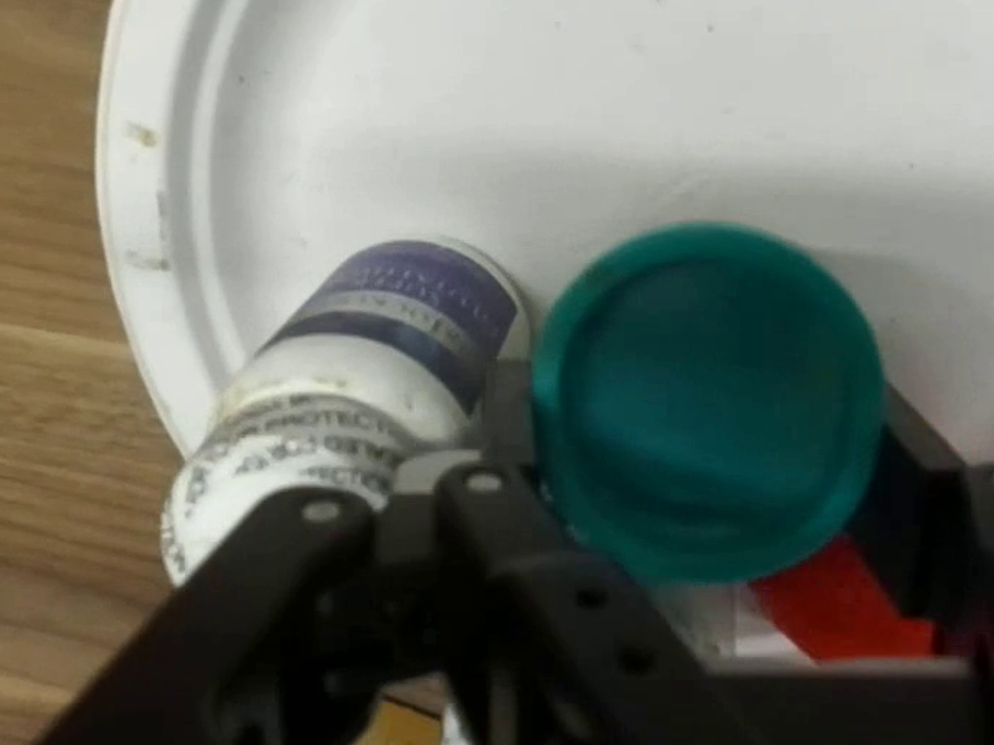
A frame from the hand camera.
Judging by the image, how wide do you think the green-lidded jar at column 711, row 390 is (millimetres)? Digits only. 49
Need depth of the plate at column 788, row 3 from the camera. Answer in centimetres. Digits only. 19.1
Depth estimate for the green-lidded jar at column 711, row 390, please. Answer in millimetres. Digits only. 150
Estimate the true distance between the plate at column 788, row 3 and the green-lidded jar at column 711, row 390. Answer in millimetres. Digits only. 80
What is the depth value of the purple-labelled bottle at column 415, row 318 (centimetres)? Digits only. 16.7
